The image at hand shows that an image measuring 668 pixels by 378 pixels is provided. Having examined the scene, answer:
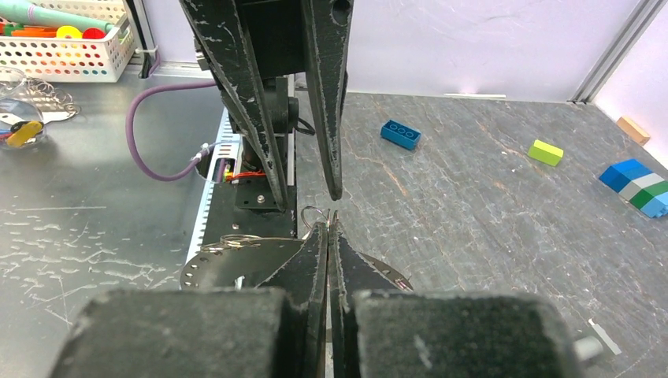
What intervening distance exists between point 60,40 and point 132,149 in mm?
384

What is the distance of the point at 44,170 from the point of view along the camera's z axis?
0.47 meters

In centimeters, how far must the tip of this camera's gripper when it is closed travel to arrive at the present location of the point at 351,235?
31.3

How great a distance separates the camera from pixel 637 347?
389 millimetres

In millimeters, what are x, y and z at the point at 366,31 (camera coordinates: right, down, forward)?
(72, -330, 707)

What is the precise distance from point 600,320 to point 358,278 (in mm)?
473

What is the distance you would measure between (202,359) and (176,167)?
53.1 centimetres

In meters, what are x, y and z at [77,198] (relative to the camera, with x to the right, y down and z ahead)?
(-0.337, 0.011, 0.447)

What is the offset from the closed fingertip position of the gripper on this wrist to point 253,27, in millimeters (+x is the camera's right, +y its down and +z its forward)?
(-35, -93, 9)

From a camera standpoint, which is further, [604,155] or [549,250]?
[604,155]

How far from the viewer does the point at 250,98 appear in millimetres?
140

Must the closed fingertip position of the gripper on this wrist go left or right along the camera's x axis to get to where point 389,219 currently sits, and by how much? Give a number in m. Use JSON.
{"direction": "right", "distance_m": 0.083}

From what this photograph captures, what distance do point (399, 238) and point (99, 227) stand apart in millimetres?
384

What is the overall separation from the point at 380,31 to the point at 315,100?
64.3cm

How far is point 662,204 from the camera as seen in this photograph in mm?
524

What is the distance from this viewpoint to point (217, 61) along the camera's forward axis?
0.13m

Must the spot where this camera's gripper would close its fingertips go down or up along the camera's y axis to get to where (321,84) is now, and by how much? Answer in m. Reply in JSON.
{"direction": "up", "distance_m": 0.060}

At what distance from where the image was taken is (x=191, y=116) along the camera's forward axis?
59.7cm

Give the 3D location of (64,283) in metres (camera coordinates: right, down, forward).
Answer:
(-0.291, 0.102, 0.367)

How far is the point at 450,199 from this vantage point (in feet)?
1.72

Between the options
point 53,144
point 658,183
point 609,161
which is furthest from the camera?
point 609,161

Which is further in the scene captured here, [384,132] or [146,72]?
[146,72]

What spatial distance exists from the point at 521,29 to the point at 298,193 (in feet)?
2.03

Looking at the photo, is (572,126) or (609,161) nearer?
(609,161)

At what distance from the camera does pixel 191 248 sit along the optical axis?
41.5cm

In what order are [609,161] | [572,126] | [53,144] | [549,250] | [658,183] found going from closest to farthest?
[549,250] < [53,144] < [658,183] < [609,161] < [572,126]

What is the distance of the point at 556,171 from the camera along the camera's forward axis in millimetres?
600
